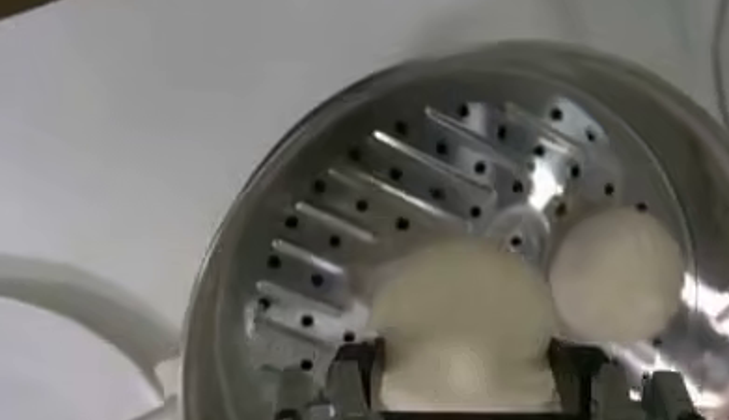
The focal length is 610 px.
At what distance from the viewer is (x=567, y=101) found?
0.330 metres

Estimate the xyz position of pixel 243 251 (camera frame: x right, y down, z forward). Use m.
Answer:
(-0.060, 0.021, 0.319)

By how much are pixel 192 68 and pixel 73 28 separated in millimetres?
79

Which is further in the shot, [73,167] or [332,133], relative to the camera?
[73,167]

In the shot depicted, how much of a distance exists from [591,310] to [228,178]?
0.278 metres

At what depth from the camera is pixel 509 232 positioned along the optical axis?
33.8 centimetres

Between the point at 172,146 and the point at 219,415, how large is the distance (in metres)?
0.223

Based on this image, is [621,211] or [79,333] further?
[79,333]

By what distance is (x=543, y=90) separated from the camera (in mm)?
327

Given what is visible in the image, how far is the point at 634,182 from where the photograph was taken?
342 mm

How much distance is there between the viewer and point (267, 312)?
13.07 inches

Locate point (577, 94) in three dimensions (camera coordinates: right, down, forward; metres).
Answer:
(0.117, -0.064, 0.325)

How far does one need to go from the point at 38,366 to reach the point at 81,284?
0.063 metres

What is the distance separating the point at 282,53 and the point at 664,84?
0.931 ft

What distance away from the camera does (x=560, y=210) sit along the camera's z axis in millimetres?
341

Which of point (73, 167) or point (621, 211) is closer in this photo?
point (621, 211)

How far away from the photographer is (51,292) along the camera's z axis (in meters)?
0.465

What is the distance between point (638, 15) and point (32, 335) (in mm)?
516

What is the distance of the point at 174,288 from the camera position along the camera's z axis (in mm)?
474

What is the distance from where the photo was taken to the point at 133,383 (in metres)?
0.460

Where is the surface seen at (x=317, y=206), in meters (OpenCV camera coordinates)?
(-0.023, -0.002, 0.324)
